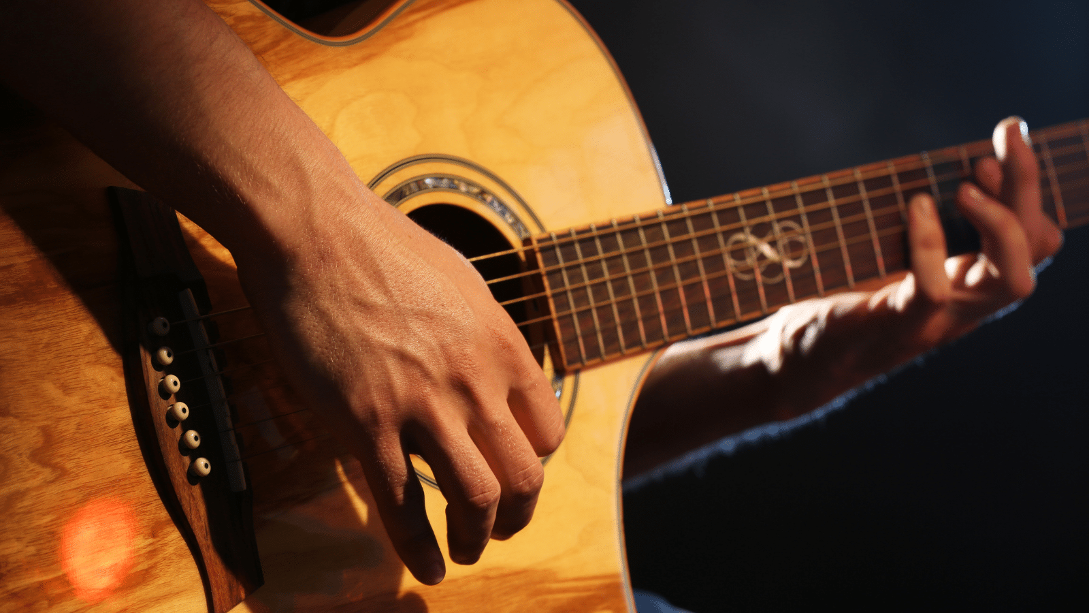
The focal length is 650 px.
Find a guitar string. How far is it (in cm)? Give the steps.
Pixel: (613, 325)
Edges: (188, 380), (891, 232)
Apparent span = sqrt((891 - 188)^2 + (380 - 232)^2) = 718 px
Actual span: about 31.6 cm
Distance from the camera = focal length * actual span / apparent span = 650 * 31.6 / 718 = 28.6 cm
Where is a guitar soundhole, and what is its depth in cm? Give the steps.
Pixel: (476, 246)
Edges: (435, 204), (536, 353)
Apparent span = sqrt((536 - 435)^2 + (353 - 204)^2) = 180 px
Actual span: about 7.9 cm
Distance from the camera = focal length * actual span / apparent span = 650 * 7.9 / 180 = 28.5 cm
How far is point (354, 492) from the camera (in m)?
0.234
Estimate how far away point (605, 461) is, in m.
0.279
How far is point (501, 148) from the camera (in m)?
0.280
